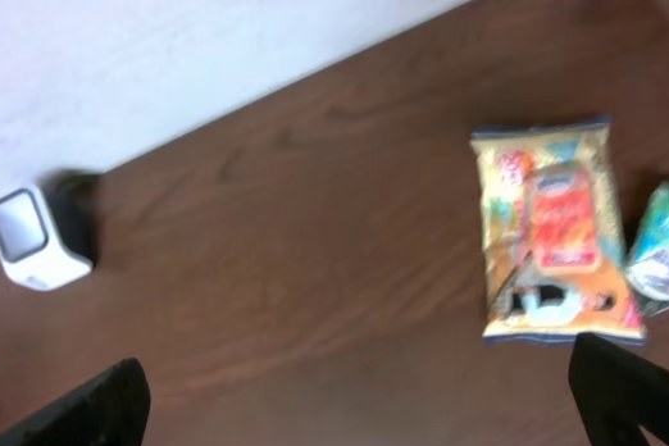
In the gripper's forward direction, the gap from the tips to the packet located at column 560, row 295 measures 23 centimetres.
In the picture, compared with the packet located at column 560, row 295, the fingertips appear lower.
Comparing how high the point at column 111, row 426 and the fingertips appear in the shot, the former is lower.
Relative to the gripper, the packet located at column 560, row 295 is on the right.
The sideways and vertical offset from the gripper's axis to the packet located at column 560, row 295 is 19 centimetres right and 13 centimetres down.
